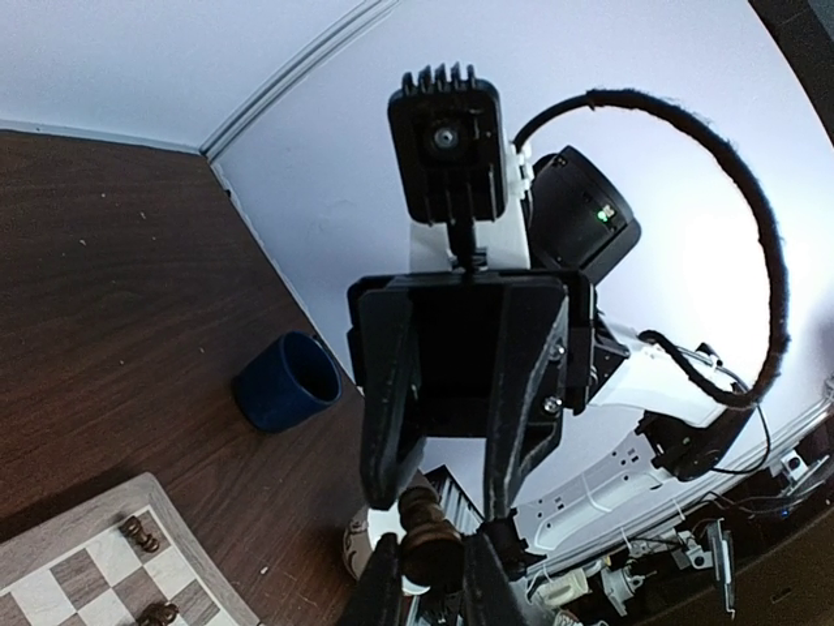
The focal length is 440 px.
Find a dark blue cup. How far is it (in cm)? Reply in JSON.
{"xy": [291, 381], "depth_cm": 40.1}
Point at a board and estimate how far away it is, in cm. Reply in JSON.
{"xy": [87, 553], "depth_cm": 19.1}
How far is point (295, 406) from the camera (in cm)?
41.5
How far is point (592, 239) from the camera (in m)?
0.224
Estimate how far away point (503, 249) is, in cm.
17.6
